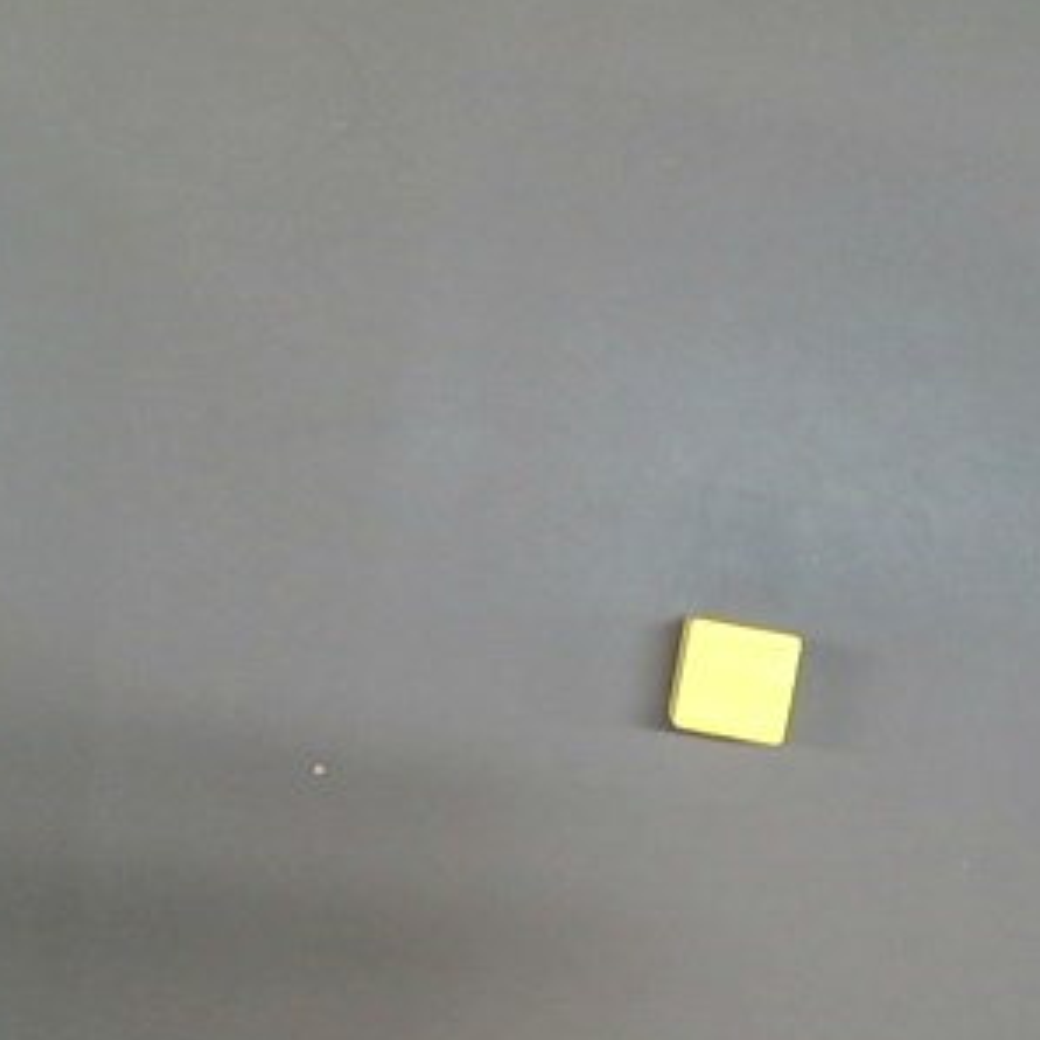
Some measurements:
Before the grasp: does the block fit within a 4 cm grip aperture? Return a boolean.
False
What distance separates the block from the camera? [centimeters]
About 59.6 cm from the camera.
